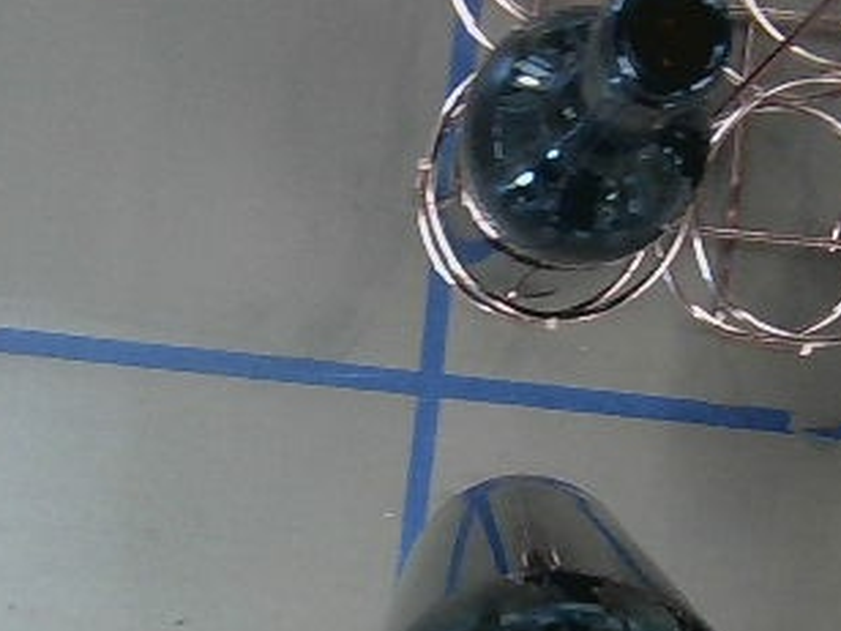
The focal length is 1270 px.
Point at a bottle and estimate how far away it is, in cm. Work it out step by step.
Position in the image: (632, 151)
Edges: (474, 84), (708, 140)
Size in the image = √((708 − 474)² + (140 − 84)²) = 241 px
Physical size ≈ 6.7 cm
Distance from the camera = focal length × physical size / size in the image = 1270 × 6.7 / 241 = 35.3 cm
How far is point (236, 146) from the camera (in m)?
0.507
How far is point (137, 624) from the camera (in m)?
0.531
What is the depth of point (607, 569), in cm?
22.1
